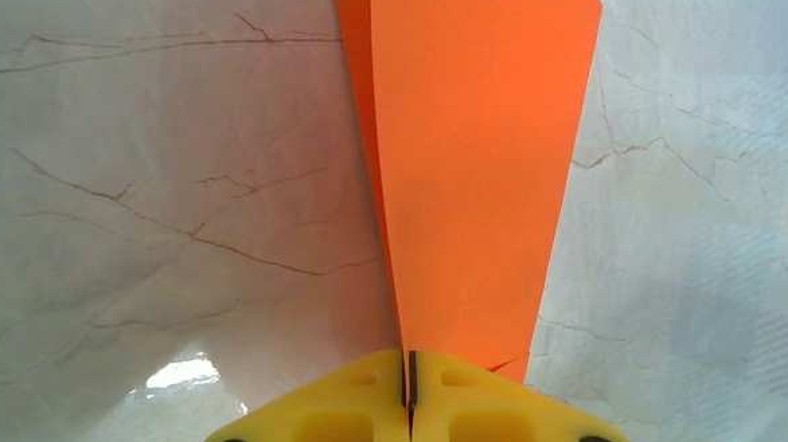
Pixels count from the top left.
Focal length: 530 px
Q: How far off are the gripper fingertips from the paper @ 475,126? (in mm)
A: 69
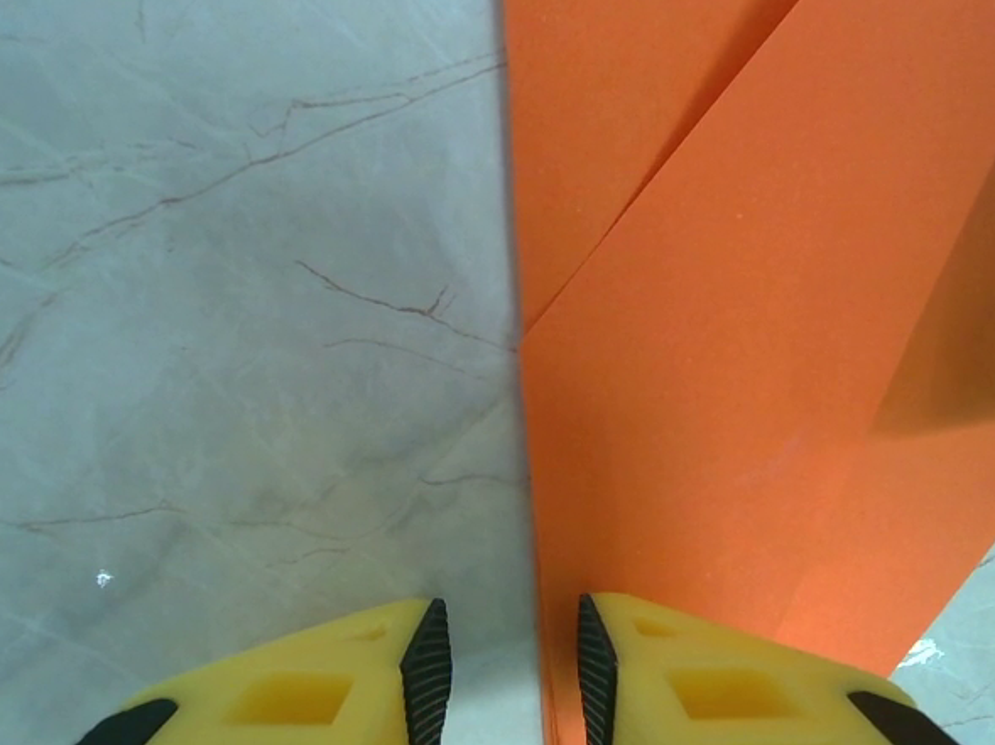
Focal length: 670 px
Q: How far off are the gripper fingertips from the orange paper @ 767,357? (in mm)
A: 53
